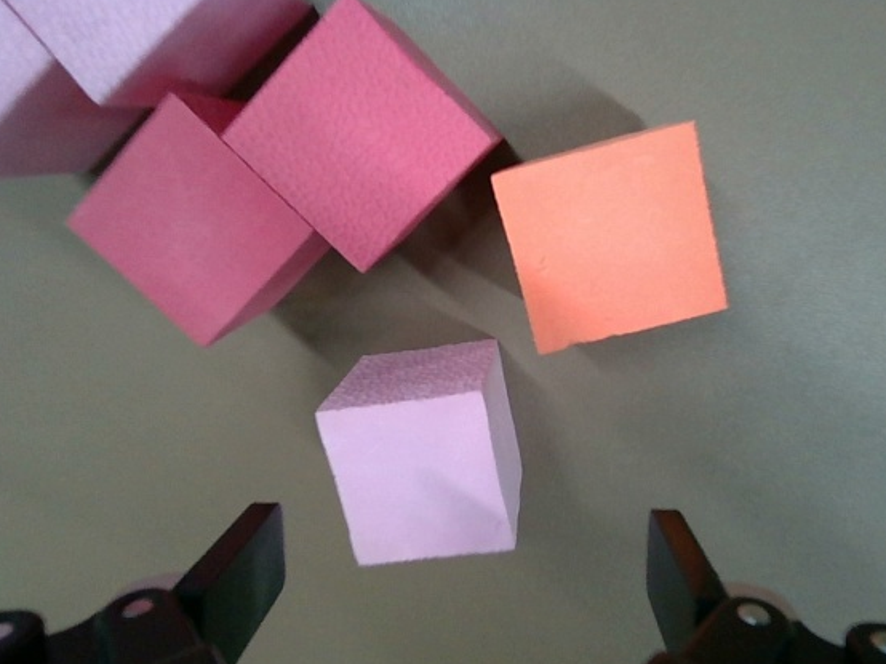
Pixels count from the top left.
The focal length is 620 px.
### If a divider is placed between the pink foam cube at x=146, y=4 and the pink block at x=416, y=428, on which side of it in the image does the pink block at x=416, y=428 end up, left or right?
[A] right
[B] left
[A] right

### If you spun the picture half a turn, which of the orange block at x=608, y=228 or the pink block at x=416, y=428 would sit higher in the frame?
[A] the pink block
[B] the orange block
[A] the pink block

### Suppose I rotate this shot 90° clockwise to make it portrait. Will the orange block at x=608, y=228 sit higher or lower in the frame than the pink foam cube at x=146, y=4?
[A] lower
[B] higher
[A] lower

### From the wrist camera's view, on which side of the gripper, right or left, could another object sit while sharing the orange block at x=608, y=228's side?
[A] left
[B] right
[B] right

